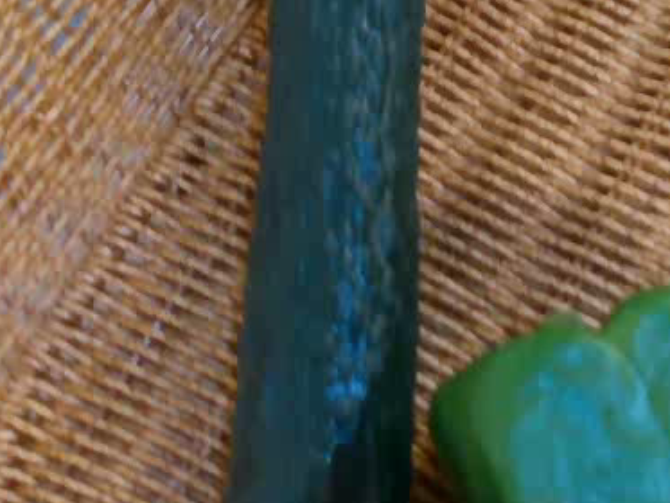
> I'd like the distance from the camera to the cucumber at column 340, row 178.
23.3cm
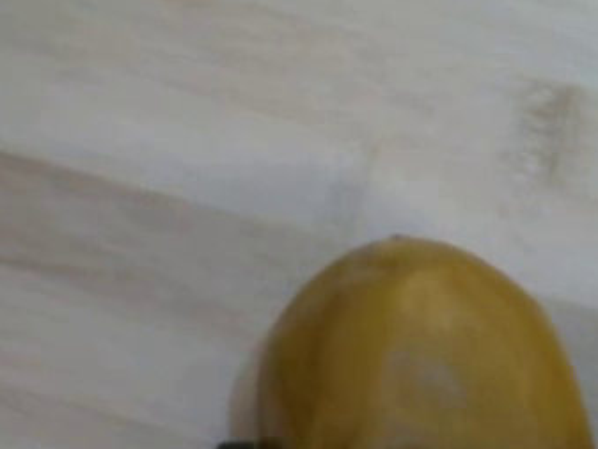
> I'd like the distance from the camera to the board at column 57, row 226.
23.0cm
